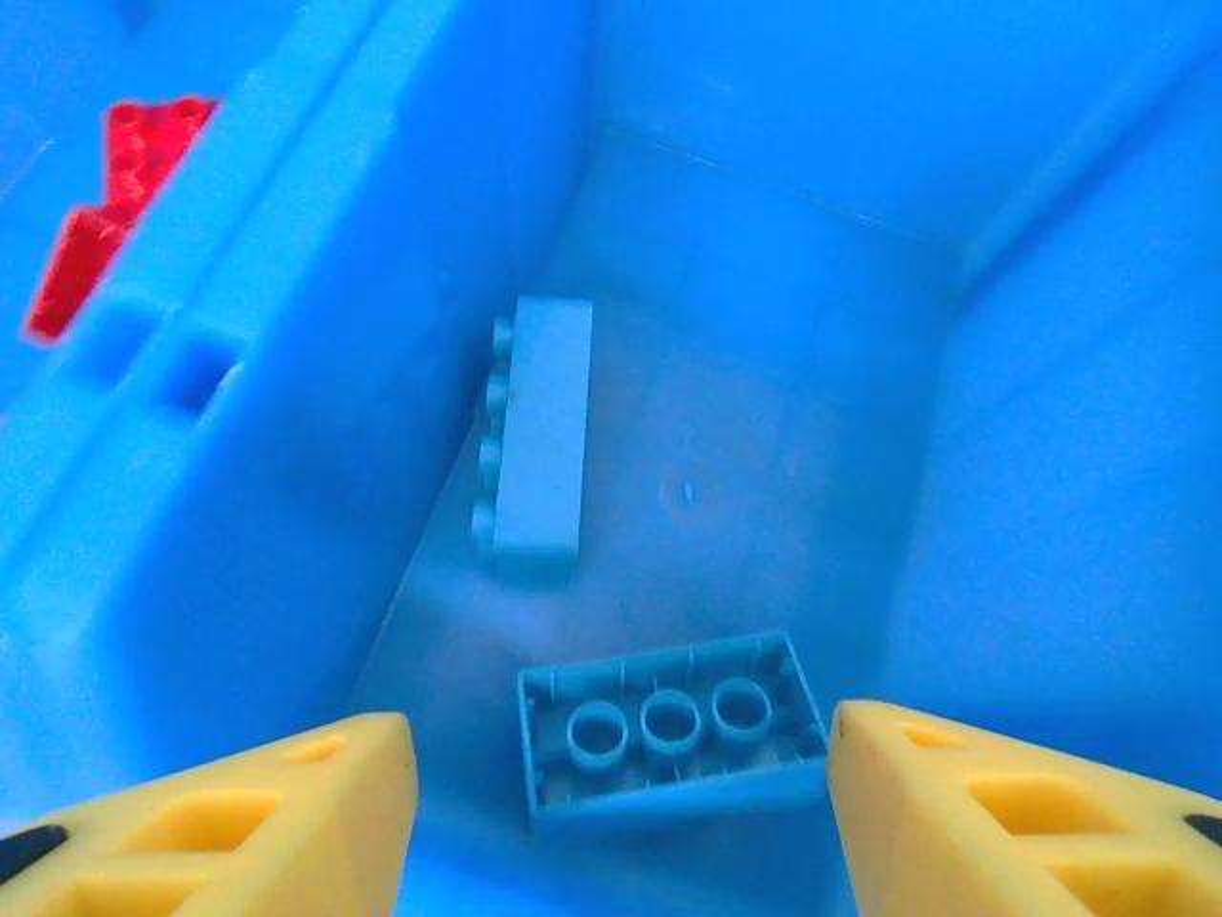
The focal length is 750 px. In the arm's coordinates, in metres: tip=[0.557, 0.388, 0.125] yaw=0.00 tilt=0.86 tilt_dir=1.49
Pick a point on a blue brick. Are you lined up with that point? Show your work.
Blue brick: pixel (652, 740)
Spot straight below the gripper: (590, 760)
Gap right in the picture: about 0.012 m
Gap up in the picture: about 0.004 m
Picture right, in the arm's axes = (cos(yaw), sin(yaw)) = (cos(0.00), sin(0.00)) = (1.000, 0.000)
Picture up, in the arm's axes = (-sin(yaw), cos(yaw)) = (0.000, 1.000)
Move = gap right * picture right + gap up * picture up = 0.012 * (1.000, 0.000) + 0.004 * (0.000, 1.000) = (0.012, 0.004) m
Target = tip + move = (0.557, 0.388) + (0.012, 0.004) = (0.569, 0.392) m
Distance to move = sqrt(0.012^2 + 0.004^2) = 0.013 m
Lined up (within 0.02 m)? 0.013 < 0.02, so yes
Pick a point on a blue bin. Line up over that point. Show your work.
Blue bin: pixel (888, 247)
Spot straight below the gripper: (590, 760)
Gap right in the picture: about 0.096 m
Gap up in the picture: about 0.151 m
Picture right, in the arm's axes = (cos(yaw), sin(yaw)) = (cos(0.00), sin(0.00)) = (1.000, 0.000)
Picture up, in the arm's axes = (-sin(yaw), cos(yaw)) = (0.000, 1.000)
Move = gap right * picture right + gap up * picture up = 0.096 * (1.000, 0.000) + 0.151 * (0.000, 1.000) = (0.096, 0.151) m
Target = tip + move = (0.557, 0.388) + (0.096, 0.151) = (0.653, 0.539) m
Distance to move = sqrt(0.096^2 + 0.151^2) = 0.179 m
Lined up already (within 0.02 m)? 0.179 >= 0.02, so no
